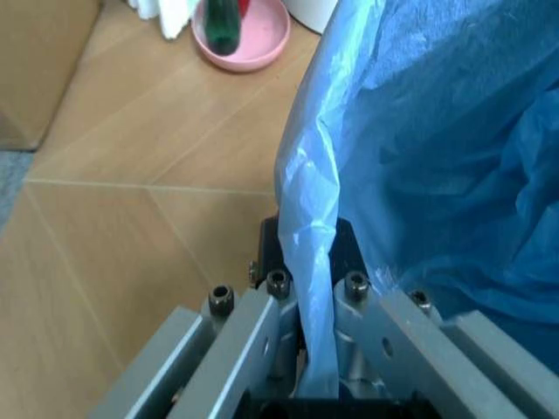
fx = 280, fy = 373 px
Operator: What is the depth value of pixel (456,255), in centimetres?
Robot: 24.3 cm from the camera.
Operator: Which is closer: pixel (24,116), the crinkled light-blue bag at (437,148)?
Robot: It's the crinkled light-blue bag at (437,148).
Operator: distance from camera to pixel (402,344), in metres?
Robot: Pixel (402,344) sits about 0.066 m away.
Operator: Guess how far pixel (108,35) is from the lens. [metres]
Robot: Somewhere near 0.610 m.
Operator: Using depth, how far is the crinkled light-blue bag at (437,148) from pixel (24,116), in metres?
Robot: I'd say 0.587 m.
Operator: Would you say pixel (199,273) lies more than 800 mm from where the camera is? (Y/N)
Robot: N
